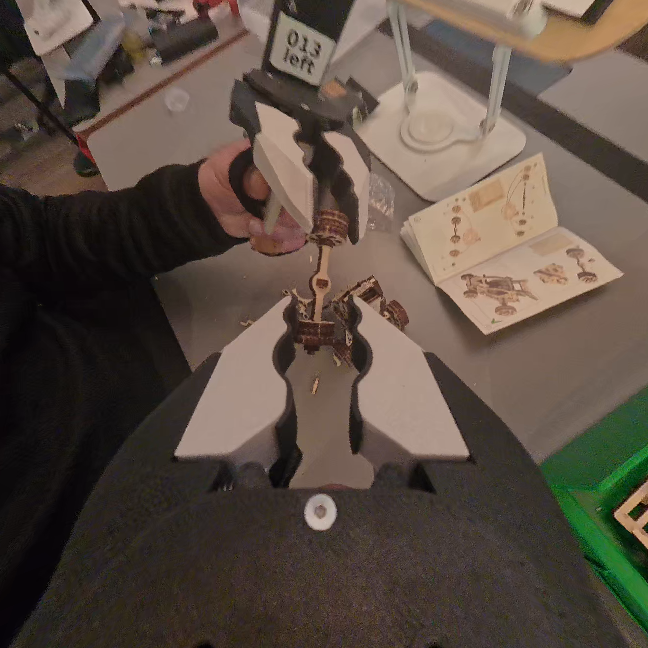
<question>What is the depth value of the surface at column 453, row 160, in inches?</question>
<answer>About 15.1in</answer>
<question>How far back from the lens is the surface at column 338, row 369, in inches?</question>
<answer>About 12.7in</answer>
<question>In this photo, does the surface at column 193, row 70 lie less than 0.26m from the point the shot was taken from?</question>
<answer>Nope</answer>
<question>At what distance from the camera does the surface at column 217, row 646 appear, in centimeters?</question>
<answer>About 3.6cm</answer>
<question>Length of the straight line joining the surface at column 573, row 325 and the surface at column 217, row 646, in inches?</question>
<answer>About 15.2in</answer>
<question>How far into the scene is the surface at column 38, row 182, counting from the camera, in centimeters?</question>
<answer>About 166.1cm</answer>
